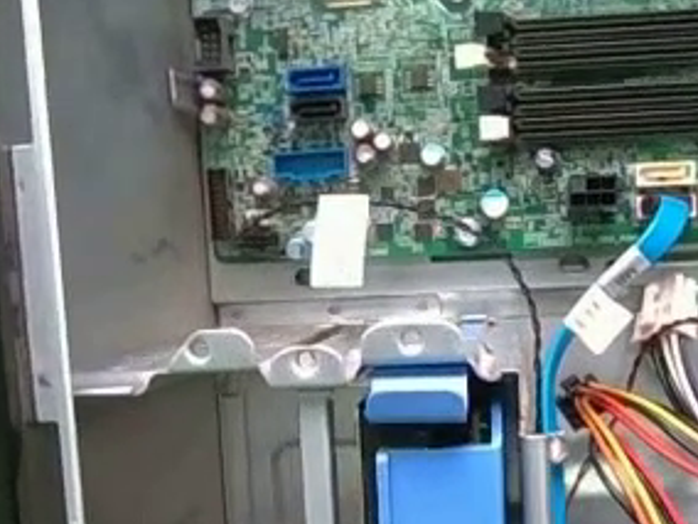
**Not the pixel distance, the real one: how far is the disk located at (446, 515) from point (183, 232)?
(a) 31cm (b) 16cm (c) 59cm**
(b) 16cm

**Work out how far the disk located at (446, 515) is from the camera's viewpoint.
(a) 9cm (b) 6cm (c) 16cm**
(c) 16cm

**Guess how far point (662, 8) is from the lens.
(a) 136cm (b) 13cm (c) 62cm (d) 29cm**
(d) 29cm

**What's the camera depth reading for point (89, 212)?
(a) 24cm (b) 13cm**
(a) 24cm

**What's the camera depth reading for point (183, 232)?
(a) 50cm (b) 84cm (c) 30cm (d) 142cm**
(c) 30cm

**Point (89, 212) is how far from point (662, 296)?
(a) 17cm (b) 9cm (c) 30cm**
(a) 17cm

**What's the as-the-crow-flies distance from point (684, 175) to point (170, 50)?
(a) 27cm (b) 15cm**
(b) 15cm

